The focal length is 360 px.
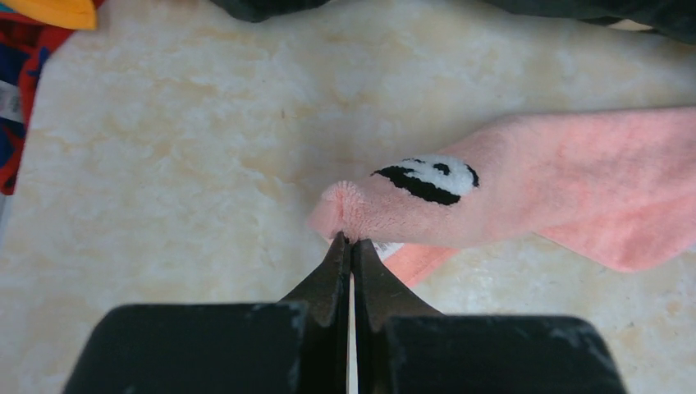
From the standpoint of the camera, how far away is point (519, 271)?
310 mm

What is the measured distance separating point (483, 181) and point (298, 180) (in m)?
0.152

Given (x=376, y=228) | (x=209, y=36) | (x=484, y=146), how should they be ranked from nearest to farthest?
(x=376, y=228), (x=484, y=146), (x=209, y=36)

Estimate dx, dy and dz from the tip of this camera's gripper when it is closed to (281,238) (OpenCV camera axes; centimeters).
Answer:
(-6.1, 1.6, 15.4)

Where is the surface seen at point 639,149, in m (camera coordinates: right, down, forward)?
(0.245, -0.041, 0.301)

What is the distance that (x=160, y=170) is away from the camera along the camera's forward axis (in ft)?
0.990

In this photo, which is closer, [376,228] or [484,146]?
[376,228]

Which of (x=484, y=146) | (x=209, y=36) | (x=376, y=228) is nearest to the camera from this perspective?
(x=376, y=228)

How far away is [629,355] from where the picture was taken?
1.019 ft

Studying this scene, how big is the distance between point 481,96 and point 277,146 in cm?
18.6

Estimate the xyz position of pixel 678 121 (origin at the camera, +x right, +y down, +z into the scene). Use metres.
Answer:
(0.282, -0.066, 0.305)

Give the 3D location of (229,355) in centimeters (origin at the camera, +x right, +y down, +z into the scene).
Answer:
(-1.1, 1.4, 3.1)

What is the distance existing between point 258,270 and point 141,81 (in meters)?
0.192

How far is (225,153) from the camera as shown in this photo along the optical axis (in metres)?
0.305

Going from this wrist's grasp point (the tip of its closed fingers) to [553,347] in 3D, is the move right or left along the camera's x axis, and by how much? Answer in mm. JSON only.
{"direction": "right", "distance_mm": 18}

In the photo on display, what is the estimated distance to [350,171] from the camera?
308 mm

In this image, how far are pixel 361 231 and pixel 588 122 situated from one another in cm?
25.8

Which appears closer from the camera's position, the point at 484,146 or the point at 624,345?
the point at 484,146

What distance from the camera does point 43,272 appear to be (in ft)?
0.962

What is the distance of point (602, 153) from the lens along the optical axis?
0.299 m

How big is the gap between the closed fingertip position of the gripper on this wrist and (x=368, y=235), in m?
0.008

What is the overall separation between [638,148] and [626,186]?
1.46 inches

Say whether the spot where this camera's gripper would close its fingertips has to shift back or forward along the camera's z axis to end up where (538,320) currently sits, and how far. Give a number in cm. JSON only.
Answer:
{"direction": "back", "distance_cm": 11.6}

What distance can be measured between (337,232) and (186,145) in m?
0.213

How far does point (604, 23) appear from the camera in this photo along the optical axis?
0.988 feet

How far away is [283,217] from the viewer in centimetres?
30.4

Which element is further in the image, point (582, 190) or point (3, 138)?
point (3, 138)
